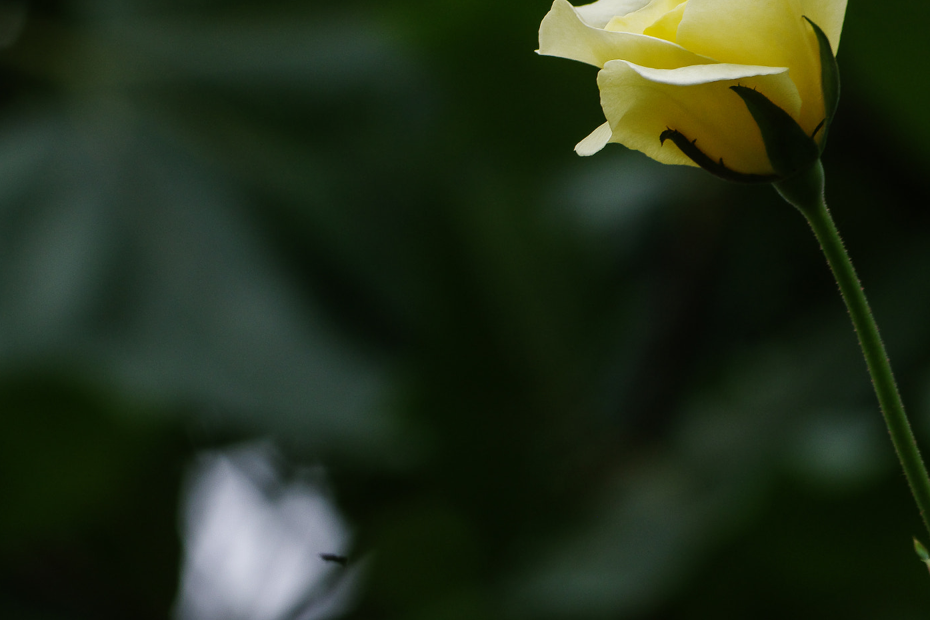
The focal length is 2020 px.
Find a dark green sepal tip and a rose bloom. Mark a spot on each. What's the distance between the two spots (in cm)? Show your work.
Dark green sepal tip: at (826, 83), depth ≈ 40.8 cm
Rose bloom: at (713, 35), depth ≈ 38.5 cm
Offset in the image plane ≈ 2.8 cm
Depth offset = 40.8 - 38.5 = 2.3 cm
Distance = sqrt(offset in the image plane^2 + depth offset^2) = sqrt(2.8^2 + 2.3^2) = 3.6 cm
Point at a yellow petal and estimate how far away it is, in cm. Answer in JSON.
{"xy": [778, 6], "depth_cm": 39.0}
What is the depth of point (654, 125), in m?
0.403
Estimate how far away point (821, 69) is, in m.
0.410
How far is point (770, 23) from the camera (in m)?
0.390
